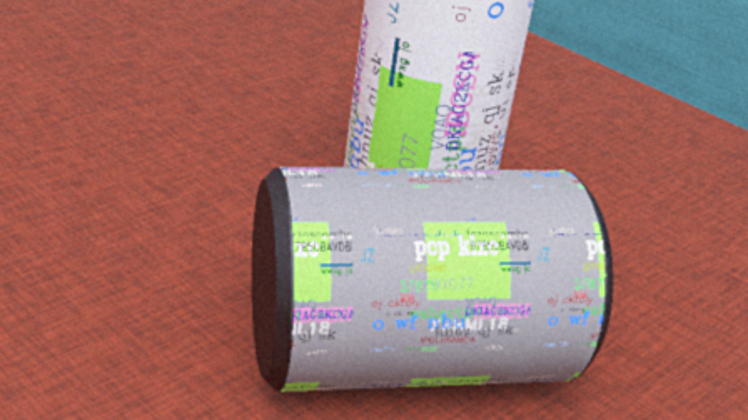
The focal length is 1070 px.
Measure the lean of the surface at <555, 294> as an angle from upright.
roughly 27 deg
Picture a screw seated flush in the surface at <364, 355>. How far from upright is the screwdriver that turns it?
roughly 84 deg
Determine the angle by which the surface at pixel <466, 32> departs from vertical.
roughly 0 deg
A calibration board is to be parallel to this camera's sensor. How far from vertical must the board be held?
roughly 31 deg
